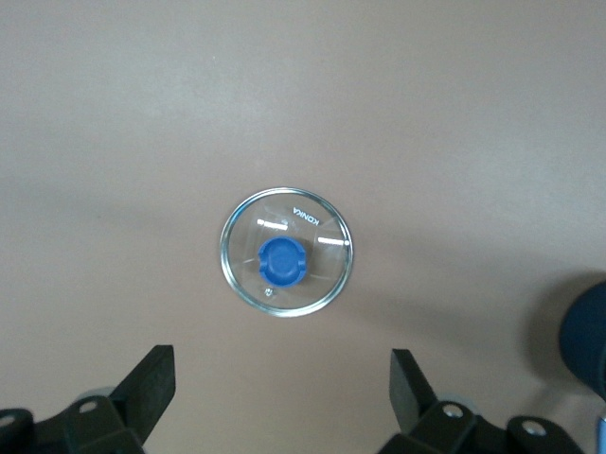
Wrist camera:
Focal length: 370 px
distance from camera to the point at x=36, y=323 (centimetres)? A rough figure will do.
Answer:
I'd say 51 centimetres.
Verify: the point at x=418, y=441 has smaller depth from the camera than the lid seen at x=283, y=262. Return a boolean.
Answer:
True
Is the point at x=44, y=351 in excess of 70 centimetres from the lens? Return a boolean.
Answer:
False
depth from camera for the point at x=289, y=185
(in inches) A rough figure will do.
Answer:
Its depth is about 18 inches.
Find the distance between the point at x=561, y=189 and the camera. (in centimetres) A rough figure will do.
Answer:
About 46 centimetres.
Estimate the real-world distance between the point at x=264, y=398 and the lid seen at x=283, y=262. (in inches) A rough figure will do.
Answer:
~9 inches
